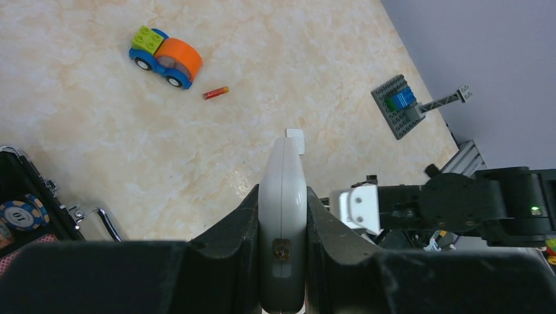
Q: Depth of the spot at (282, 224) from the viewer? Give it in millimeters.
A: 95
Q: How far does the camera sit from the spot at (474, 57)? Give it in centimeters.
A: 71.3
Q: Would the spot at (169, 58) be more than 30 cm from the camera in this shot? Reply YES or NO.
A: YES
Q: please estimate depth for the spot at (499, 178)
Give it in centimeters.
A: 31.2
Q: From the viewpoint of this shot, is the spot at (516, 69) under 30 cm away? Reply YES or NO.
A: NO
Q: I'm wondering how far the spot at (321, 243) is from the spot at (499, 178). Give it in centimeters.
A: 32.7
